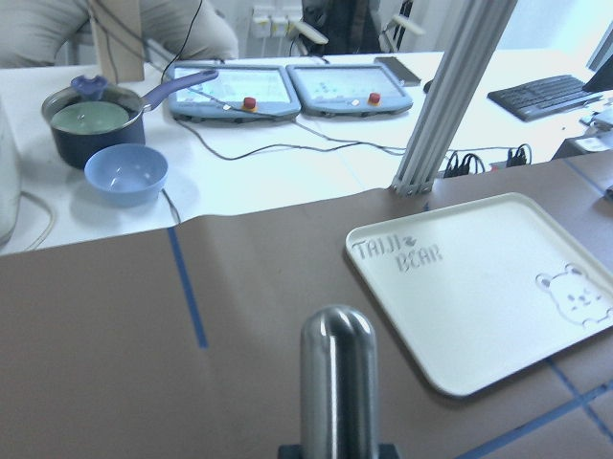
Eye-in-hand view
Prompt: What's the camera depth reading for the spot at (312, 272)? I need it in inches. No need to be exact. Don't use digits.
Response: Twenty-four inches.

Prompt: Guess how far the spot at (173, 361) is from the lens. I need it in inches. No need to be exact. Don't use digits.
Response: Nineteen inches.

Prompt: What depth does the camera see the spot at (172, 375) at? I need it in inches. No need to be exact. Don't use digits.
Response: Eighteen inches.

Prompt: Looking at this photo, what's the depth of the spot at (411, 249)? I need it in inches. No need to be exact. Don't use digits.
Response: Twenty-six inches.

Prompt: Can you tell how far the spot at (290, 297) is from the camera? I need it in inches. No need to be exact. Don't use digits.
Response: Twenty-two inches.

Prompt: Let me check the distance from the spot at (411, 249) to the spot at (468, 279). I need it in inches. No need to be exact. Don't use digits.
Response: Four inches.

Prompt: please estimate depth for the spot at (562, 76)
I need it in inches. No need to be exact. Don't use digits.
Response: Fifty-nine inches.

